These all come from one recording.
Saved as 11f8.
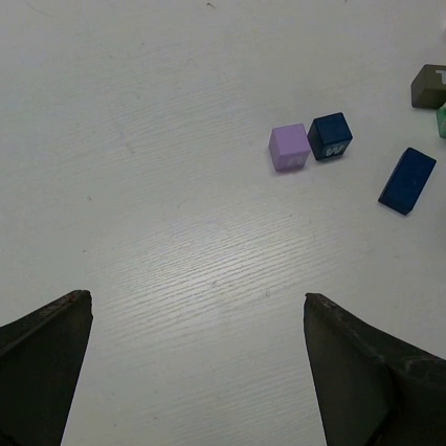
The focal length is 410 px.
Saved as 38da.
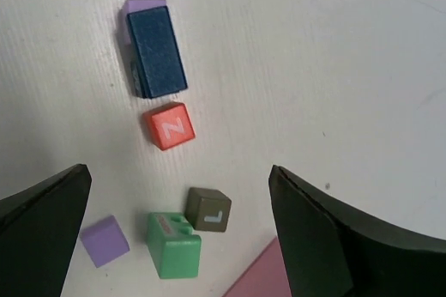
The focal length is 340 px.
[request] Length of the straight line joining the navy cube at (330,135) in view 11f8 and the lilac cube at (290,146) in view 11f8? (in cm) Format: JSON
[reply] {"result_cm": 3.9}
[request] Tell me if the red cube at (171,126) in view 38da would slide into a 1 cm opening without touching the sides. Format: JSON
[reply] {"result": false}
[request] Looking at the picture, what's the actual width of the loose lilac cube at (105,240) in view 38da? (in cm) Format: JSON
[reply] {"result_cm": 3.0}
